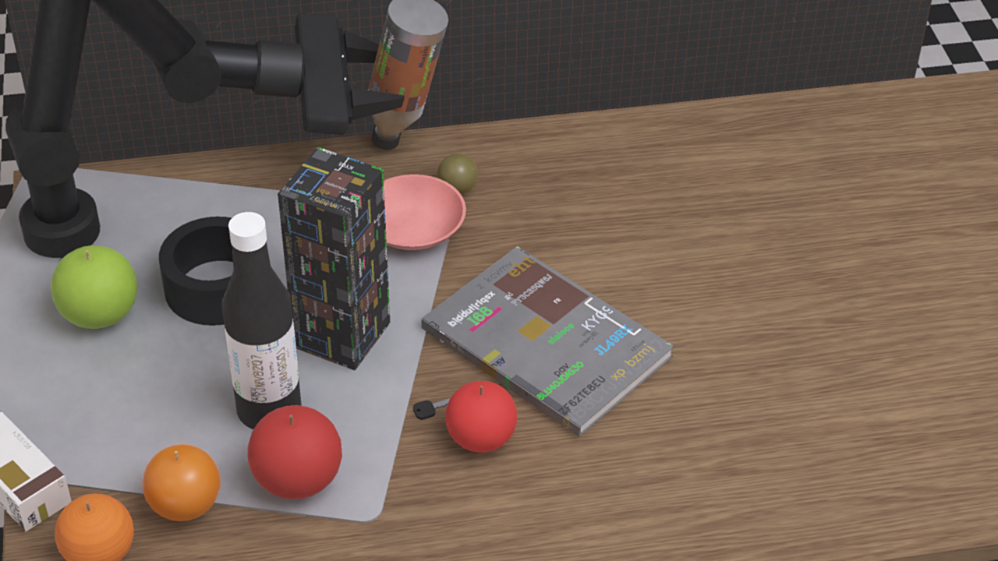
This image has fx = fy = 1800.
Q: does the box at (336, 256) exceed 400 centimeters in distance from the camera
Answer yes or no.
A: no
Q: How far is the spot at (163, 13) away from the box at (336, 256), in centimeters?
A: 32
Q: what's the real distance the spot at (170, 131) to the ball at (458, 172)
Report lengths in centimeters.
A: 55
